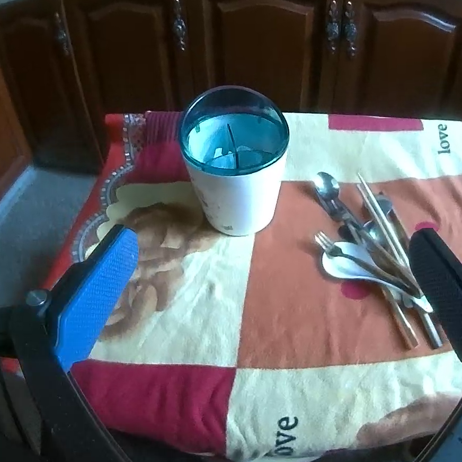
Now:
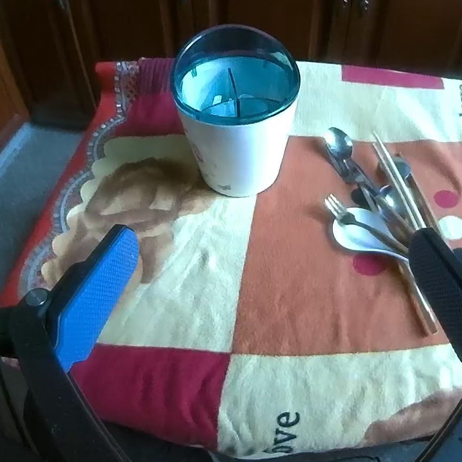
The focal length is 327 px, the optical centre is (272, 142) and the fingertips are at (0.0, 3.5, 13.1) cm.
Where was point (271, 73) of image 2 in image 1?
[264, 128]
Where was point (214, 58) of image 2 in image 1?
[214, 115]
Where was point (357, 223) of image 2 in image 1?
[344, 255]
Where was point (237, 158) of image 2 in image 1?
[237, 201]
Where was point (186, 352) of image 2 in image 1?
[196, 367]
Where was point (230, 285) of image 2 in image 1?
[234, 309]
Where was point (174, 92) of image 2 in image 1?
[181, 146]
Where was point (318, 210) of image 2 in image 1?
[309, 245]
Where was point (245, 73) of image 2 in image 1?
[241, 128]
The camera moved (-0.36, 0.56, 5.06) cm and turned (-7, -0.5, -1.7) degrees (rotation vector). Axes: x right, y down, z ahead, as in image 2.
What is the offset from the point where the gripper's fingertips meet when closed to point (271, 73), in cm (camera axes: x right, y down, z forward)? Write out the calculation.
In image 1: (264, 128)
Lens distortion: too large to triangulate
Depth ≈ 32.8 cm
Right of the camera = (x − centre x) × depth ÷ focal length = (271 − 272) × 32.8 ÷ 327 = -0.1 cm
Down from the camera = (y − centre y) × depth ÷ focal length = (73 − 142) × 32.8 ÷ 327 = -6.9 cm
Offset = (right, down, depth) − fingertips = (-0.1, -6.9, 32.8) − (0.0, 3.5, 13.1) = (-0.1, -10.4, 19.7) cm
Between the fingers? no
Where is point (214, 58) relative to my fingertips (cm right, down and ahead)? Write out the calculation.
In image 1: (214, 115)
Lens distortion: too large to triangulate
Depth ≈ 33.0 cm
Right of the camera ≈ -6.1 cm
Down from the camera ≈ -8.8 cm
Offset = (right, down, depth) − fingertips = (-6.1, -8.8, 33.0) − (0.0, 3.5, 13.1) = (-6.1, -12.3, 19.9) cm
Between the fingers? no
